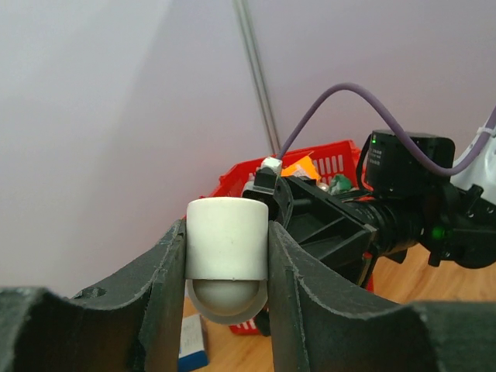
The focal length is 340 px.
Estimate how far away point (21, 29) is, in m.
0.601
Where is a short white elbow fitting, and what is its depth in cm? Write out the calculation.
Location: (226, 220)
Edge pixels: (225, 323), (227, 198)
Size in pixels = sqrt((227 - 225)**2 + (323 - 198)**2) = 125 px
Actual size ~ 4.9 cm
Depth = focal length * actual size / size in pixels = 340 * 4.9 / 125 = 13.3 cm
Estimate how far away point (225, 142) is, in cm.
94.3
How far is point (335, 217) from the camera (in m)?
0.254
